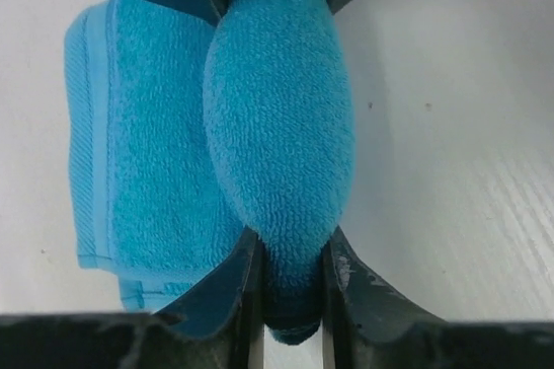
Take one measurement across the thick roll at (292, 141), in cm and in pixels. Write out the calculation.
Physical span ≈ 4.1 cm
Opposite edges: (210, 155), (353, 132)
Span in pixels = √((353 - 210)² + (155 - 132)²) = 145 px
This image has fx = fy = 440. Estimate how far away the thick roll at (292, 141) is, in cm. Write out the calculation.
Distance from the camera = focal length · physical span / span in pixels = 440 · 4.1 / 145 = 12.4 cm
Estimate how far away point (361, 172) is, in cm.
16.2
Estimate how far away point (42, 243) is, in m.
0.205
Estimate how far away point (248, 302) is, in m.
0.082
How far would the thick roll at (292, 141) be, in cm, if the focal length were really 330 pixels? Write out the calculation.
Distance from the camera = focal length · physical span / span in pixels = 330 · 4.1 / 145 = 9.3 cm
